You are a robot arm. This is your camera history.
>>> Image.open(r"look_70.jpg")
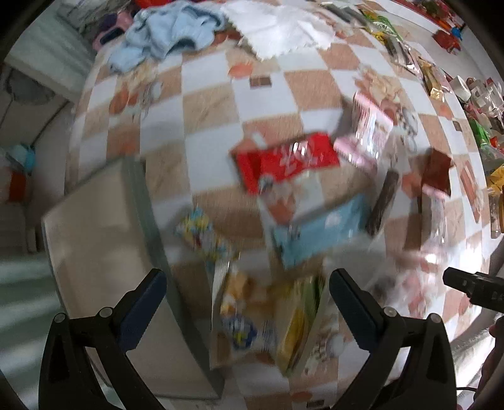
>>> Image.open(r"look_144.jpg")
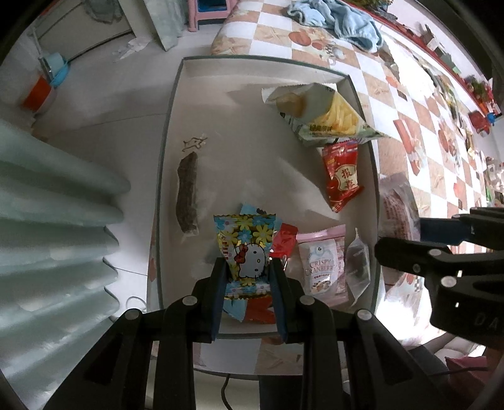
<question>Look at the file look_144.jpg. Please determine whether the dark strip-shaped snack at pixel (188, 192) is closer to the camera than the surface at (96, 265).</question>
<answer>Yes.</answer>
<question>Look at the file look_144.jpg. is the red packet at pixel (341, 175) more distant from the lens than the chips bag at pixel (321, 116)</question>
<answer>Yes.</answer>
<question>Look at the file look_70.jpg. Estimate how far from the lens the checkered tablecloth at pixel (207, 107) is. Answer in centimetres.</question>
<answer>The estimated depth of the checkered tablecloth at pixel (207, 107) from the camera is 19.2 cm.</answer>
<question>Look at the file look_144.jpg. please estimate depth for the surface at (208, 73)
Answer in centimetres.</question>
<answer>The estimated depth of the surface at (208, 73) from the camera is 18.3 cm.</answer>
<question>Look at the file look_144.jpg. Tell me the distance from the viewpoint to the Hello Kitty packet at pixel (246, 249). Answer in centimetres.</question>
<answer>From where the picture was taken, the Hello Kitty packet at pixel (246, 249) is about 11.0 cm away.</answer>
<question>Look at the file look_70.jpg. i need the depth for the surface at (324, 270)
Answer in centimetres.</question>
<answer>Seen from the camera, the surface at (324, 270) lies at a depth of 17.2 cm.</answer>
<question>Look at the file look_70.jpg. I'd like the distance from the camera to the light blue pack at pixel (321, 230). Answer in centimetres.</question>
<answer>The distance between the camera and the light blue pack at pixel (321, 230) comes out to 16.7 cm.</answer>
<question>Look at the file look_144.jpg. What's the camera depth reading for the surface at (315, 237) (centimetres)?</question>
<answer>The camera is separated from the surface at (315, 237) by 16.9 cm.</answer>
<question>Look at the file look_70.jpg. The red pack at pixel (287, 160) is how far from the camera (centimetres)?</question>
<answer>The depth of the red pack at pixel (287, 160) is 18.1 cm.</answer>
